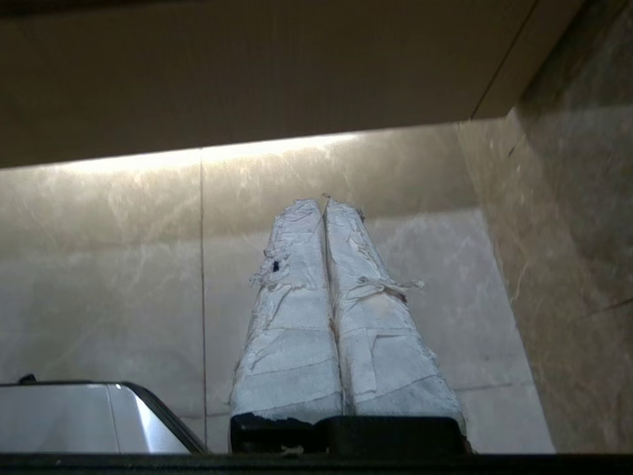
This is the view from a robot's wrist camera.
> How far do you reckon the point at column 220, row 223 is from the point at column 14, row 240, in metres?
0.43
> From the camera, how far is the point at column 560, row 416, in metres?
0.69
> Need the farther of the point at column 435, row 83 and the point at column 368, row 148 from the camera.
point at column 368, row 148
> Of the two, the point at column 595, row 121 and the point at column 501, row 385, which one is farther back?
point at column 501, row 385
